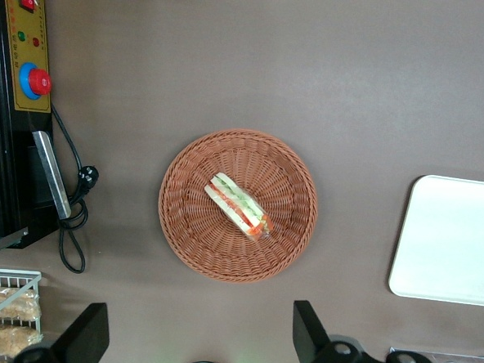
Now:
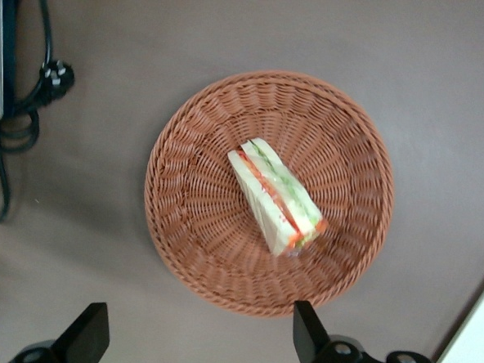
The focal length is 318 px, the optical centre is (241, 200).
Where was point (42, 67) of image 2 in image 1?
[79, 173]
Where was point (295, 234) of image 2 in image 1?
[250, 228]
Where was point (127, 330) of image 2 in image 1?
[180, 315]
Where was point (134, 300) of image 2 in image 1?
[179, 295]
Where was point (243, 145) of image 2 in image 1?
[211, 179]
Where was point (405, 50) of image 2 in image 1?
[294, 85]
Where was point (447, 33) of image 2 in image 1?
[317, 66]
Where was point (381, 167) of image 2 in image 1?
[298, 168]
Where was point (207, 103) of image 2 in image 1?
[181, 164]
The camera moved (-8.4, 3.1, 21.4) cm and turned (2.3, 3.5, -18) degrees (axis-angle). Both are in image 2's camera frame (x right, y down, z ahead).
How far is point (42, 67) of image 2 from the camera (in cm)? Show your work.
Match in image 1: (79, 173)
Lens distortion: small
Corrected for the turn = (79, 173) rotated by (-2.3, -3.5, 18) degrees = (70, 132)
Parallax in y = 132 − 67 = 65 px
Pixels from centre = 132 − 200 = -68 px
Depth = (focal length × move down − pixels from centre × move ahead) / parallax = (318 × 3.1 − (-68) × 21.4) / 65 = (985.8 − (-1455.2)) / 65 = 2441 / 65 = 37.6 cm
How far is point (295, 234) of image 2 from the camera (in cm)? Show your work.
Match in image 1: (250, 228)
Lens distortion: small
Corrected for the turn = (250, 228) rotated by (-2.3, -3.5, 18) degrees = (220, 239)
Parallax in x = 220 − 295 = -75 px
Pixels from centre = 220 − 241 = -21 px
Depth = (focal length × move right − pixels from centre × move ahead) / parallax = (318 × (-8.4) − (-21) × 21.4) / (-75) = (-2671.2 − (-449.4)) / (-75) = -2221.8 / (-75) = 29.6 cm
